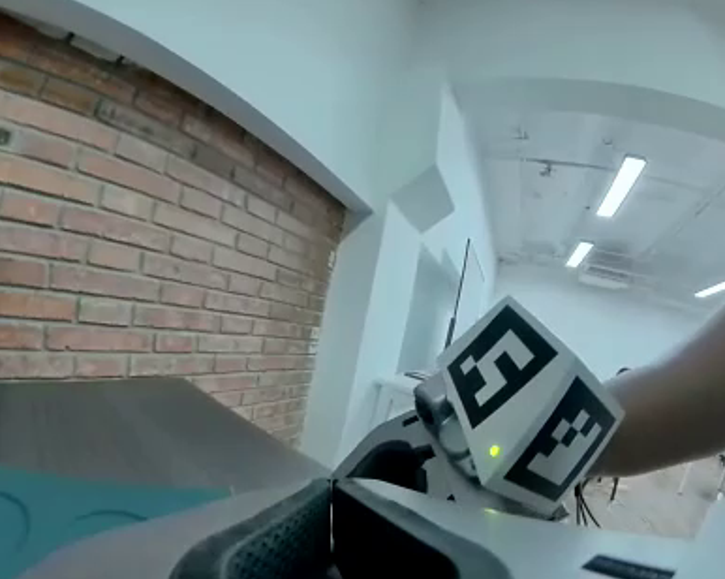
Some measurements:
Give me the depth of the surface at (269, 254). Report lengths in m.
It's roughly 0.854 m from the lens.
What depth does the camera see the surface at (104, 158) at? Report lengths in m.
Its depth is about 0.427 m.
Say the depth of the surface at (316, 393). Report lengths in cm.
107.2 cm.
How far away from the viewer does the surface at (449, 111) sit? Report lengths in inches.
About 46.4 in from the camera.
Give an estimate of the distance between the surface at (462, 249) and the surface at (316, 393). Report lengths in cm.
Estimated: 202.6 cm.
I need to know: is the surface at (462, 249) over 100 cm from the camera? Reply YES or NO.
YES
